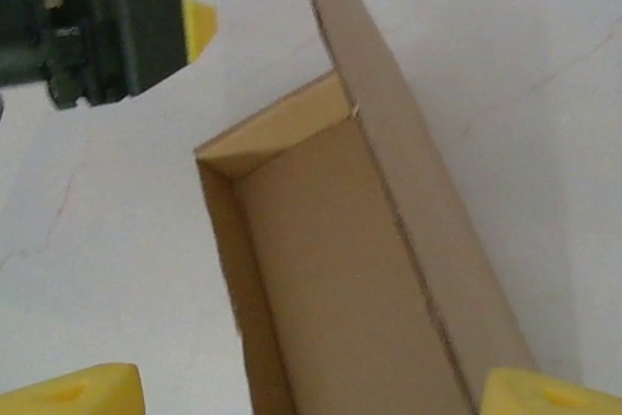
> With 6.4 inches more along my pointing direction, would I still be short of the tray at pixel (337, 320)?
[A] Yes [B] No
A
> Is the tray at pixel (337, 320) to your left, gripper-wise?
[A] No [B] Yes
A
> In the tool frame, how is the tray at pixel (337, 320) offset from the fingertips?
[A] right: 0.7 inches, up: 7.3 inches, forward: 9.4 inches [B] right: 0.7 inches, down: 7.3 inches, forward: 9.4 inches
B
